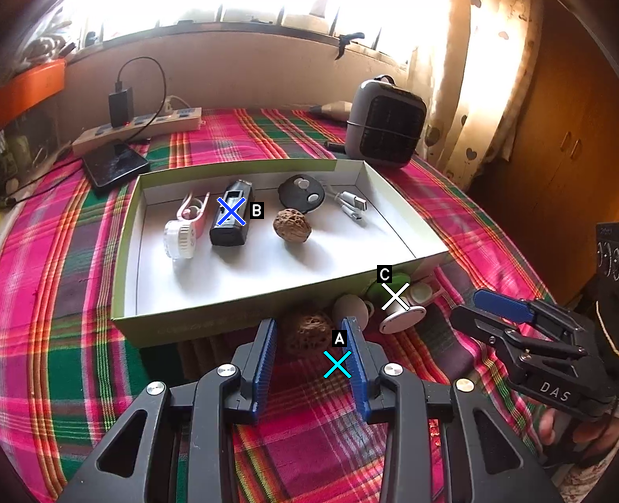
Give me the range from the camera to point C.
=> 15.4 cm
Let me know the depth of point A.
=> 13.6 cm
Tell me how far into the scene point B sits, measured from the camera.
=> 18.0 cm
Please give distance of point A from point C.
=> 5.9 cm
